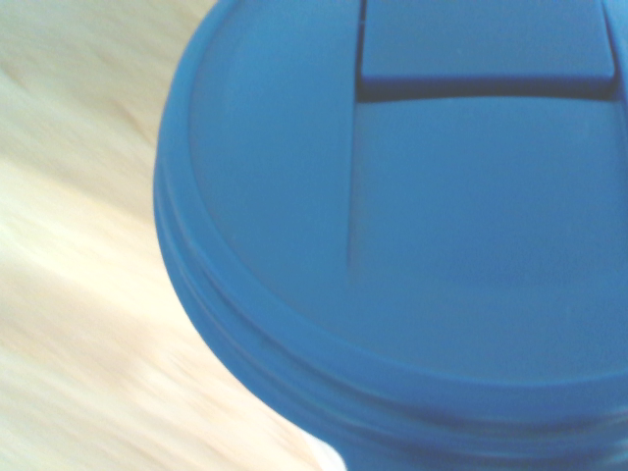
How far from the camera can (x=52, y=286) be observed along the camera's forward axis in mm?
364

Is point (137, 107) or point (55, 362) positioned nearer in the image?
point (55, 362)

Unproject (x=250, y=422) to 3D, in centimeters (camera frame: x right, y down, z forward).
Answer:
(-3.7, 11.1, 34.4)

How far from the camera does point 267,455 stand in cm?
33.8

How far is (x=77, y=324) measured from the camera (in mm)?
357

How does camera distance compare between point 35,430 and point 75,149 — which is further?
point 75,149

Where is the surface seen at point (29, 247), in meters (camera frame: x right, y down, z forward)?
(-0.176, 0.011, 0.371)

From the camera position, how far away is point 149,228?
0.380 meters

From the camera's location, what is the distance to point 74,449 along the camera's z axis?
0.334 m

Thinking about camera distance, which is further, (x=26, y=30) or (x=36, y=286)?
(x=26, y=30)

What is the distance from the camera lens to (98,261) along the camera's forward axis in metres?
0.371

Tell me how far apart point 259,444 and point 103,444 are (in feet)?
0.284

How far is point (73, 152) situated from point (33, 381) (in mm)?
147

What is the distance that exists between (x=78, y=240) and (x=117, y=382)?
0.092 m

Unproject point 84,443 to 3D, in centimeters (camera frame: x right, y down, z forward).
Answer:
(-12.8, 11.9, 33.5)

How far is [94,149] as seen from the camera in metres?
0.397

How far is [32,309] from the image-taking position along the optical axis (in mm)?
358

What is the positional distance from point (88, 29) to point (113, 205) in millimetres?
139

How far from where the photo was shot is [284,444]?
1.118 feet

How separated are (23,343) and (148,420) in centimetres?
8.7
